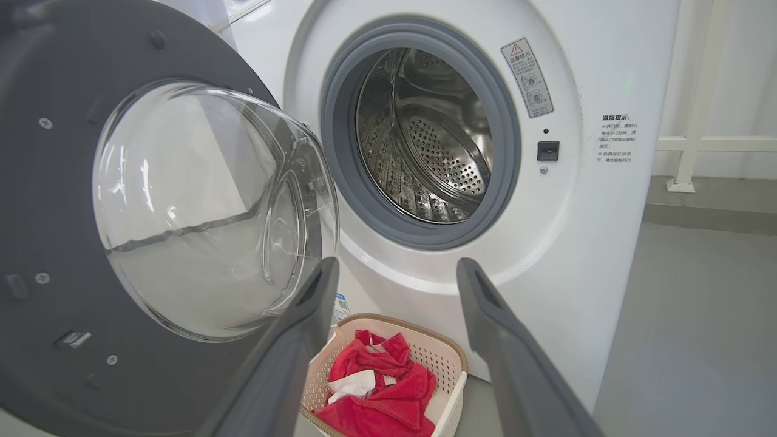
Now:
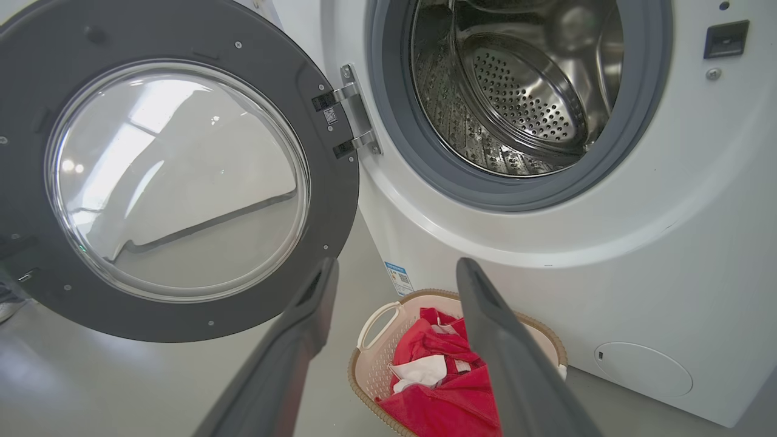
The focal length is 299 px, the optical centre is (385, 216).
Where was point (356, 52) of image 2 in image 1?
[313, 115]
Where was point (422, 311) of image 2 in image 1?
[357, 332]
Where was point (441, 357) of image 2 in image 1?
[371, 372]
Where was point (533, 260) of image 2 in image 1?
[444, 288]
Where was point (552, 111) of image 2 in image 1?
[468, 171]
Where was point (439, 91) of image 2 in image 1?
[379, 147]
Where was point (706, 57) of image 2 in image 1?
[538, 159]
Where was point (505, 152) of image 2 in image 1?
[432, 199]
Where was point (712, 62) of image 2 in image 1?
[542, 162]
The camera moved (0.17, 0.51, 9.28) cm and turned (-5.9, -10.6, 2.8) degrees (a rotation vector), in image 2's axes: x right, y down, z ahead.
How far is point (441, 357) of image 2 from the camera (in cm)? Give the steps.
In image 1: (371, 372)
Lens distortion: small
With the camera's turn undone = (371, 372) rotated by (5.9, 10.6, -2.8) degrees = (433, 335)
Parallax in y = 335 − 357 = -22 px
Pixels from centre = 335 − 216 = 119 px
Depth = (focal length × move down − pixels from centre × move ahead) ÷ parallax = (299 × 0.51 − 119 × 9.28) ÷ (-22) = (152.49 − 1104.32) ÷ (-22) = -951.83 ÷ (-22) = 43.3 cm
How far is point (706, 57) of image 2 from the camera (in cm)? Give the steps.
In image 1: (538, 159)
Lens distortion: too large to triangulate
Depth ≈ 19.3 cm
